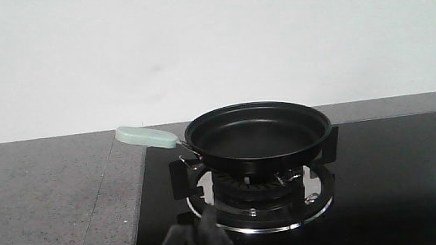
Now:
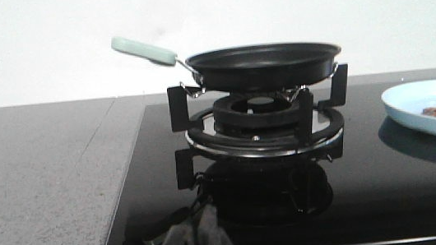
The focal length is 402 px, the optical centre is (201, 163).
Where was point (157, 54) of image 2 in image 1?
[158, 142]
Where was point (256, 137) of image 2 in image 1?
[252, 210]
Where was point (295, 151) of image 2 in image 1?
[289, 227]
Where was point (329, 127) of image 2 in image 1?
[320, 196]
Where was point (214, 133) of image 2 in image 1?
[213, 200]
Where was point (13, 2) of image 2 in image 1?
[11, 47]
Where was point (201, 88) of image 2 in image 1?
[200, 162]
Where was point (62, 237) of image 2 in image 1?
out of view
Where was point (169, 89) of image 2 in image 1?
[170, 163]
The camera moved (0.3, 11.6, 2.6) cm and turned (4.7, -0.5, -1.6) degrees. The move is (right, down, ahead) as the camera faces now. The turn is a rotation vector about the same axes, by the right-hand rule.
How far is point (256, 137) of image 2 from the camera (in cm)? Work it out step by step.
In image 1: (252, 210)
Lens distortion: small
Without the rotation = (252, 210) rotated by (-4.7, 0.5, 1.6) degrees = (254, 245)
Parallax in y = 245 - 137 = 108 px
Pixels from centre = 245 - 163 = 82 px
Depth = (focal length × move down - pixels from centre × move ahead) / parallax = (402 × 11.6 - 82 × 2.6) / 108 = (4663.2 - 213.2) / 108 = 4450 / 108 = 41.2 cm
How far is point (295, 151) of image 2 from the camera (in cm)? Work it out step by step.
In image 1: (289, 227)
Lens distortion: small
Without the rotation = (289, 227) rotated by (-4.7, 0.5, 1.6) degrees = (292, 264)
Parallax in y = 264 - 151 = 113 px
Pixels from centre = 264 - 163 = 101 px
Depth = (focal length × move down - pixels from centre × move ahead) / parallax = (402 × 11.6 - 101 × 2.6) / 113 = (4663.2 - 262.6) / 113 = 4400.6 / 113 = 38.9 cm
